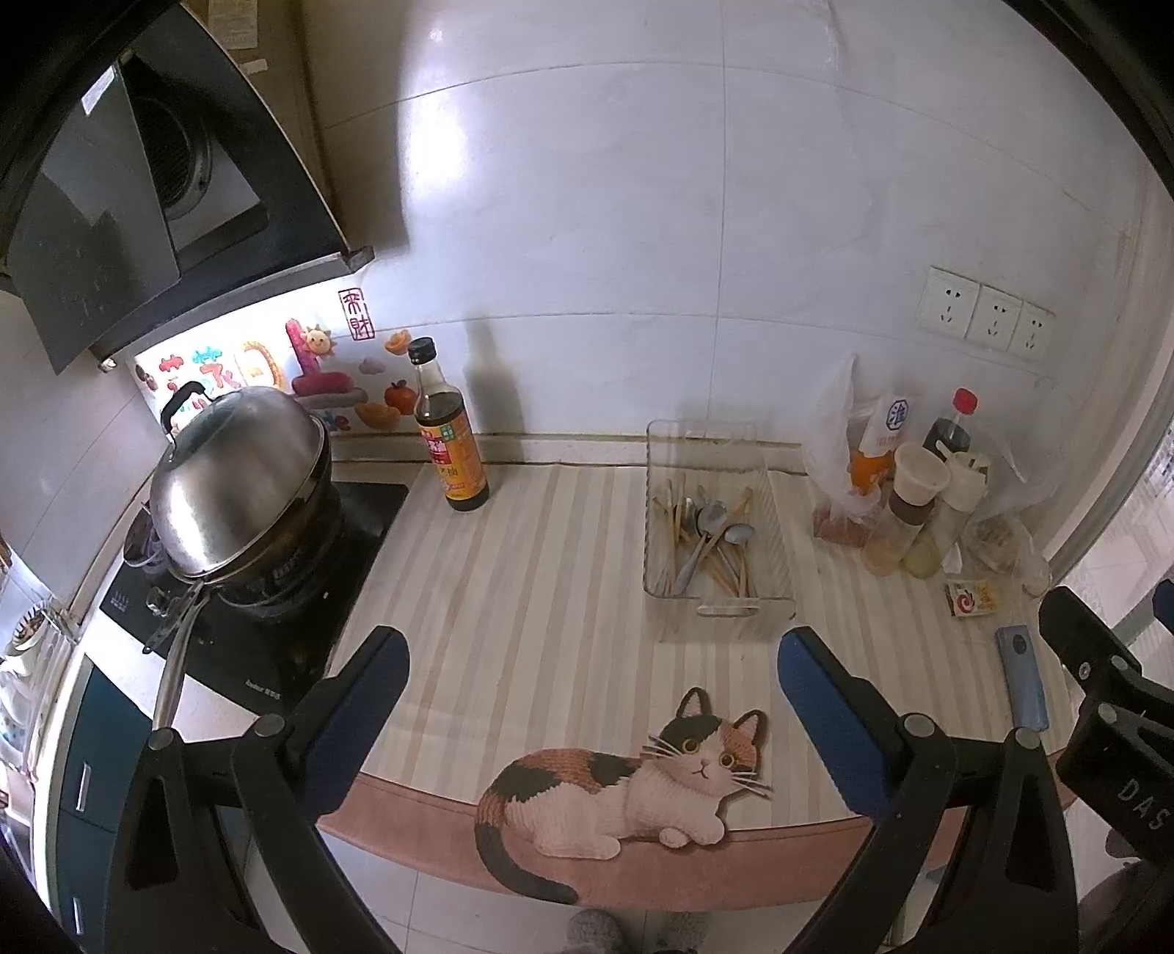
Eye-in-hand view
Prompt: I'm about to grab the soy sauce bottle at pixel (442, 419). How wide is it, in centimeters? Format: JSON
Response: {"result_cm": 6.0}

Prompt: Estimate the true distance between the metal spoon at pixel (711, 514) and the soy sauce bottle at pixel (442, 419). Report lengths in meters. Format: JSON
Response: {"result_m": 0.356}

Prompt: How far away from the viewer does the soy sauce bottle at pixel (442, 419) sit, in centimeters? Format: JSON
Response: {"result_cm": 50.7}

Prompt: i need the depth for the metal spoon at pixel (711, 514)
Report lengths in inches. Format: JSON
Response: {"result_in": 22.3}

